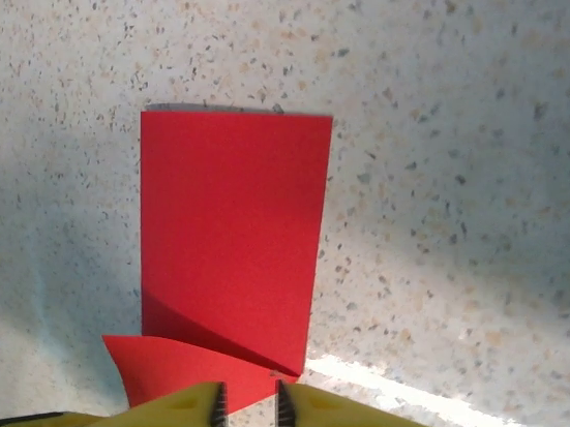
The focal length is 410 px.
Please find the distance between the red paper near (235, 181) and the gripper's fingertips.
About 92 millimeters straight-line.
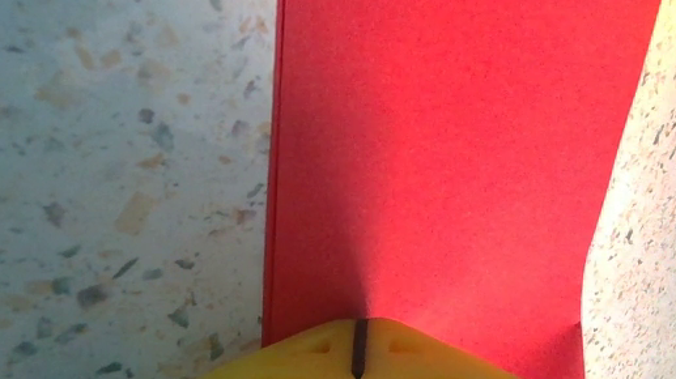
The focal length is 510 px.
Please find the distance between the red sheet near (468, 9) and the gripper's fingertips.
About 62 millimeters straight-line.
